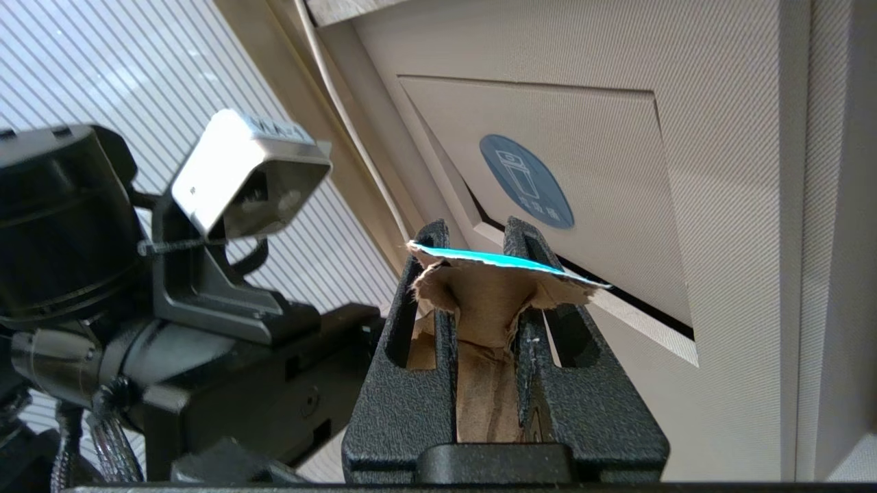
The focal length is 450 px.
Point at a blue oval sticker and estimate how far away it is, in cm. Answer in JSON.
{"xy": [525, 179], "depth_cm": 34.0}
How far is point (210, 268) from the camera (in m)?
0.171
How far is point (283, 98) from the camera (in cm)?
51.8
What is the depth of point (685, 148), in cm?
18.3
